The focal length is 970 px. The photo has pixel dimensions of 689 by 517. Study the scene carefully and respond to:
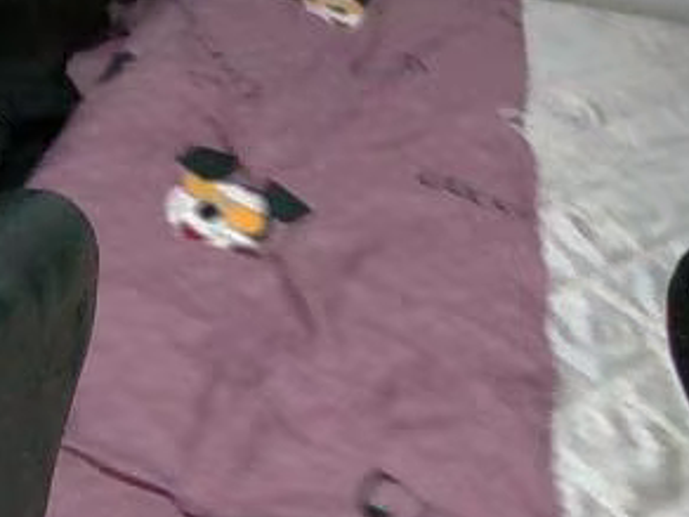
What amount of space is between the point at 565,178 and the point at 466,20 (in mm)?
313

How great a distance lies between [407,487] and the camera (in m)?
0.56

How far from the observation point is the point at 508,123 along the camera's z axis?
3.143 ft

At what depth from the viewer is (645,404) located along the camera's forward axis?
2.291 feet

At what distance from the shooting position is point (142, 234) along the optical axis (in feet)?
2.43

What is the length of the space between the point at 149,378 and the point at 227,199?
224mm

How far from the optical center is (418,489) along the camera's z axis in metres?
0.56

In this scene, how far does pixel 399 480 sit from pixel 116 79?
55.2cm

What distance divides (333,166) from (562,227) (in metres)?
0.22

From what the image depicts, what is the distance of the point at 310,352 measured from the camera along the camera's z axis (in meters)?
0.65

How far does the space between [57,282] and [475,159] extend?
0.83m

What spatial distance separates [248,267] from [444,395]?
18.7 centimetres

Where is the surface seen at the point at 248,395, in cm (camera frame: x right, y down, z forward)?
(-6.0, 8.5, 60.9)

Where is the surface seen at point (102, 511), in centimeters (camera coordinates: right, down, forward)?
(-13.2, 13.6, 53.0)

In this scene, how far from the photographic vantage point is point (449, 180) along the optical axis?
86.1cm

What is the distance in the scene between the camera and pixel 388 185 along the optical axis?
2.756ft

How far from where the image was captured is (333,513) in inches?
21.20

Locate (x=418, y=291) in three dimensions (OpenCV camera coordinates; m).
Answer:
(0.055, 0.023, 0.722)
